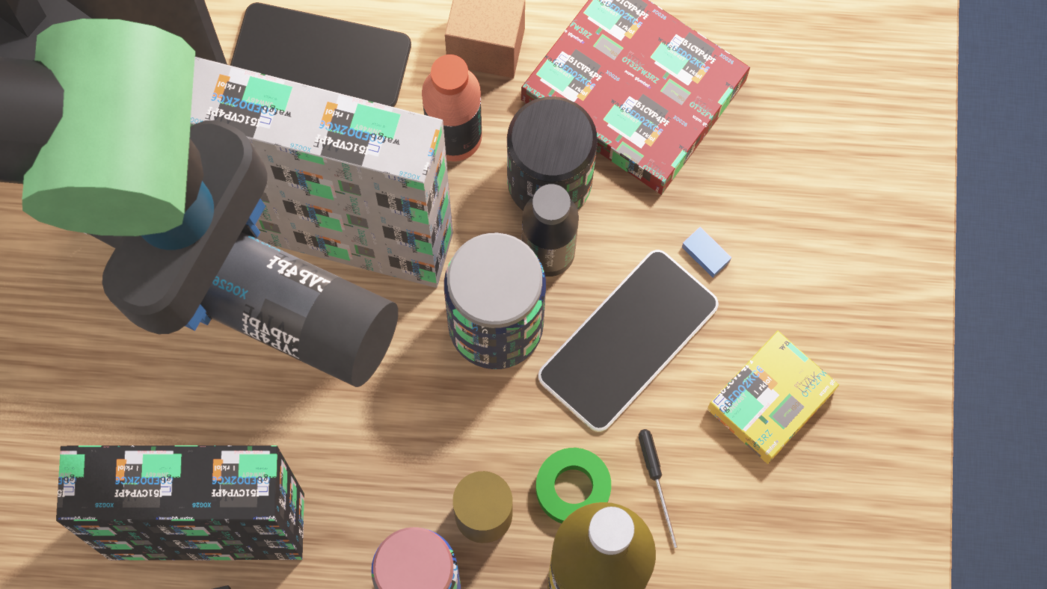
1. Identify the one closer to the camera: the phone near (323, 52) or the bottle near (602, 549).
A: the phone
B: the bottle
B
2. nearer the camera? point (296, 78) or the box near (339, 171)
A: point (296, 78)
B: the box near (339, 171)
B
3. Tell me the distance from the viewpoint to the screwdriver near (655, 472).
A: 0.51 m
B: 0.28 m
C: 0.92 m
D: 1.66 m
D
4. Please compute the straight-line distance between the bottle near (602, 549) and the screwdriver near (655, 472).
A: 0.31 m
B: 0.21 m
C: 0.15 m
A
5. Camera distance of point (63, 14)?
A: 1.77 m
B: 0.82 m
A
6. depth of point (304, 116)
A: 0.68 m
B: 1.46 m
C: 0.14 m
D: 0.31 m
B
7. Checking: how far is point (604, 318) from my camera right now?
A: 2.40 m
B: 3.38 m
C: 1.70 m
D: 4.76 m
C
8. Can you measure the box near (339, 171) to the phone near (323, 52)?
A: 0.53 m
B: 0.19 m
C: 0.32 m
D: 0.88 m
C
